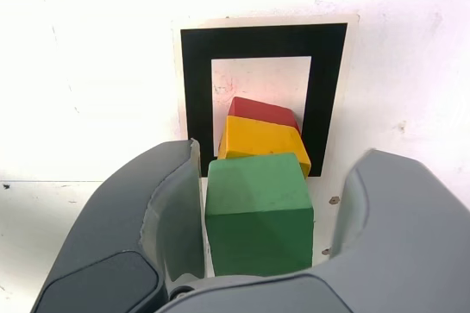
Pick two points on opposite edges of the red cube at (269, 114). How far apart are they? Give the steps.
Physical size ≈ 4.3 cm
Edge pixels: (231, 104), (296, 122)
Size in the image = √((296 − 231)² + (122 − 104)²) = 67 px
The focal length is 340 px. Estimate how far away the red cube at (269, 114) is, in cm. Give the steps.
Depth = focal length × physical size / size in the image = 340 × 4.3 / 67 = 21.8 cm
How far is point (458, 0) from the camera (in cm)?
18.4
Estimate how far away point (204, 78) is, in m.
0.217
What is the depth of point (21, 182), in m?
0.274
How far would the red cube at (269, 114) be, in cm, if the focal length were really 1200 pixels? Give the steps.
Depth = focal length × physical size / size in the image = 1200 × 4.3 / 67 = 77.0 cm
